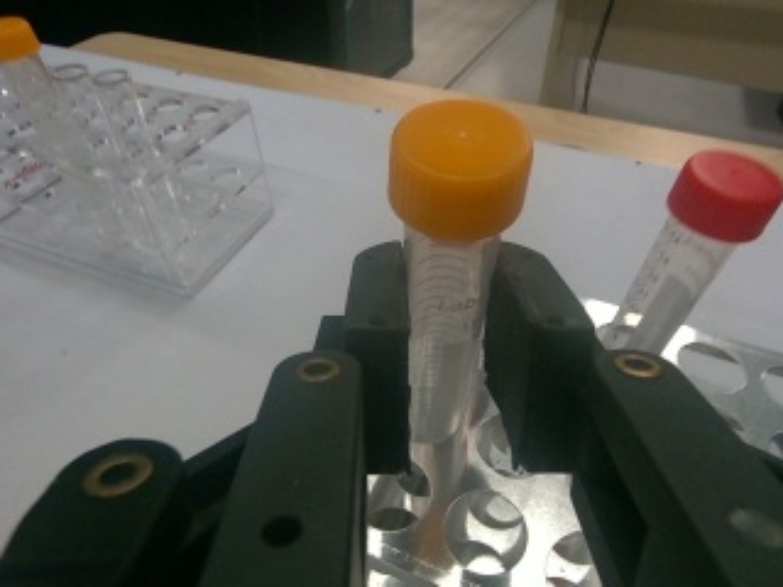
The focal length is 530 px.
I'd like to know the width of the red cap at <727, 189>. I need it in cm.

2.0 centimeters

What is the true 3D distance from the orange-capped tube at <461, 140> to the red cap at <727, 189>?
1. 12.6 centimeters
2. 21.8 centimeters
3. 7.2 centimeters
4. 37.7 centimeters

3.

